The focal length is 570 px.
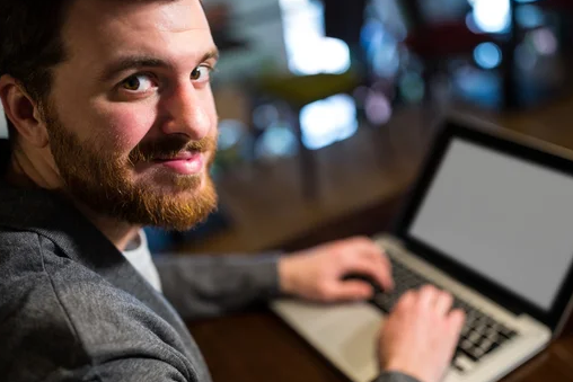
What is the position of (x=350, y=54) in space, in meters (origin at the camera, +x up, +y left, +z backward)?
(0.86, -0.40, -3.59)

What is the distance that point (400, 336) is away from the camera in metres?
0.81

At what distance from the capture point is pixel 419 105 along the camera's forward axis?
3897 mm

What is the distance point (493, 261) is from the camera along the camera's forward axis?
0.93 m

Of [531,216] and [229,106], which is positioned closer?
[531,216]

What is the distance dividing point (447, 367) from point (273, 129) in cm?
295

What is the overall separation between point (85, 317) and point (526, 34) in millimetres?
4200

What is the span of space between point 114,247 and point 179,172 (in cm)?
13

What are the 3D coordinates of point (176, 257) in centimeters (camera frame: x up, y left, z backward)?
(-12, 20, -106)

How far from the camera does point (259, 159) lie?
352cm

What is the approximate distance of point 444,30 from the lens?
10.4ft

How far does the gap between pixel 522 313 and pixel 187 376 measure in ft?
1.69

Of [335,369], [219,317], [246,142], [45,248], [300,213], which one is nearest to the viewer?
[45,248]

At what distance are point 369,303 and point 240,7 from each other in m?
3.43

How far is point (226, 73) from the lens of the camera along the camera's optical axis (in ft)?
12.3

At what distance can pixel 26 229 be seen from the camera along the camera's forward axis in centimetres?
64

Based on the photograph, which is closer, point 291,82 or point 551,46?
point 291,82

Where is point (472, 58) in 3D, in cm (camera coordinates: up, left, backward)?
(91, -127, -386)

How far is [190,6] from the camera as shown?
676 millimetres

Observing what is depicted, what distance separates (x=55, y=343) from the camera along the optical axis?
0.53 metres

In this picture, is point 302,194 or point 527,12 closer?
point 302,194

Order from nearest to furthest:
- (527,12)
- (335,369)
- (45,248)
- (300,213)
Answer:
(45,248), (335,369), (300,213), (527,12)

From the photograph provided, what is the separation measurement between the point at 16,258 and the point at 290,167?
2.83 m
